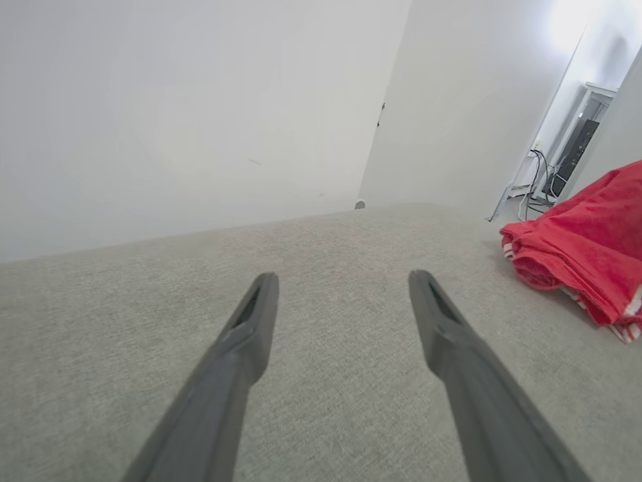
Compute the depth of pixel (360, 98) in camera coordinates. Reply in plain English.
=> It's 549 millimeters away.
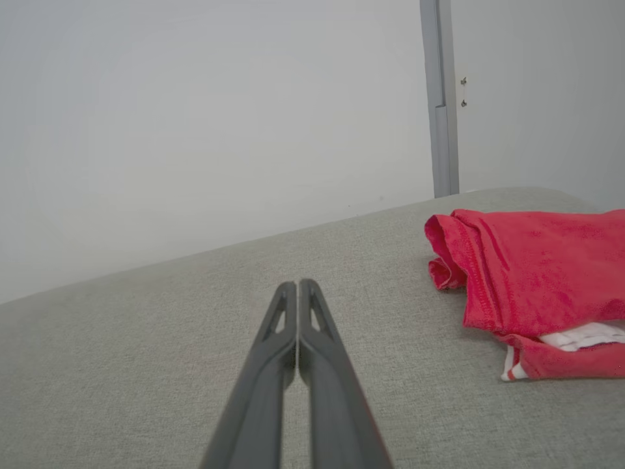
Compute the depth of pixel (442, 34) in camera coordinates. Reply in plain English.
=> It's 577 millimeters away.
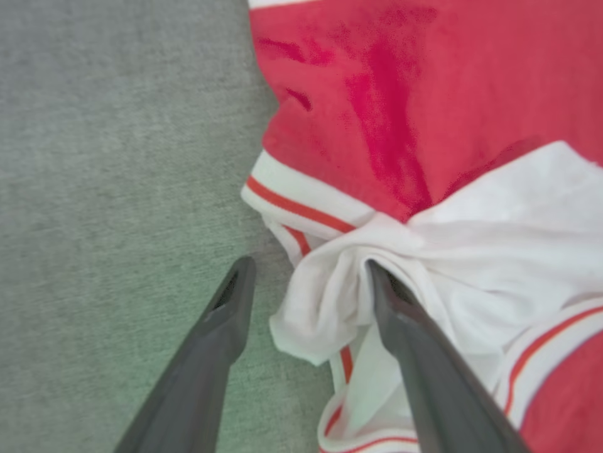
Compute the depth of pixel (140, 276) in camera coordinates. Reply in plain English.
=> It's 121 millimeters away.
